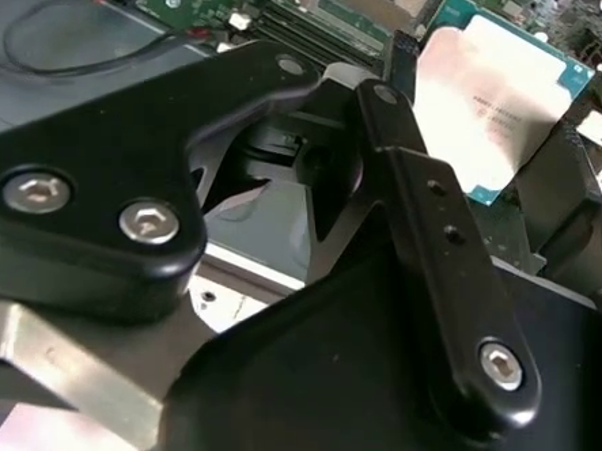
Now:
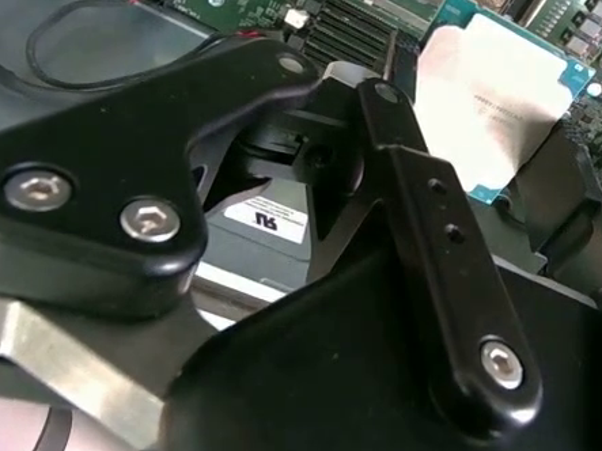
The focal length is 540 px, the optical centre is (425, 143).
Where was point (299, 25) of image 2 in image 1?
[242, 26]
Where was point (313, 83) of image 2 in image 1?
on the gripper
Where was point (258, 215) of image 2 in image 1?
hidden
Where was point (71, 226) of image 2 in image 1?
on the gripper
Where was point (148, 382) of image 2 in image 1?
on the gripper
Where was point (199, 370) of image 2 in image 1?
on the gripper
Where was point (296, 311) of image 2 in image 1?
on the gripper
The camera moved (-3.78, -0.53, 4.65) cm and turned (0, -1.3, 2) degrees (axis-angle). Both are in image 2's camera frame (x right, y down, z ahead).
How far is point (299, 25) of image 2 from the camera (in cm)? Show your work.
In image 1: (242, 26)
Lens distortion: small
Corrected for the turn = (242, 26) rotated by (0, 1.3, -2) degrees = (252, 33)
Parallax in x = 252 − 299 = -47 px
Pixels from centre = 252 − 425 = -173 px
Depth = (focal length × move right − pixels from centre × move ahead) / parallax = (540 × (-3.78) − (-173) × 4.65) / (-47) = (-2041.2 − (-804.45)) / (-47) = -1236.75 / (-47) = 26.3 cm
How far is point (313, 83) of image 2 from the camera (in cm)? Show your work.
In image 1: it moves with the camera, so can't triangulate
Depth ≈ 10.6 cm
